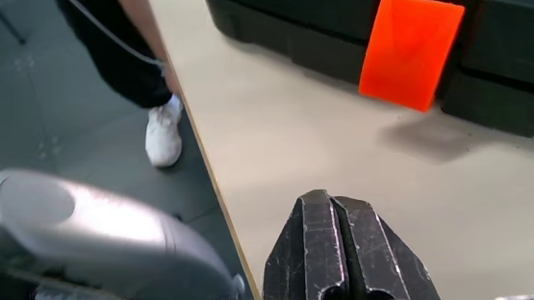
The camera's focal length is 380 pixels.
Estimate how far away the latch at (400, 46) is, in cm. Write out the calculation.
Actual span ≈ 3.0 cm
Edge pixels: (370, 38), (447, 60)
Span in pixels = √((447 − 370)² + (60 − 38)²) = 80 px
Depth = focal length × actual span / span in pixels = 380 × 3.0 / 80 = 14.2 cm
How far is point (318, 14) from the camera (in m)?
0.167
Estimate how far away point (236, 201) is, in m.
0.170
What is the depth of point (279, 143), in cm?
18.5
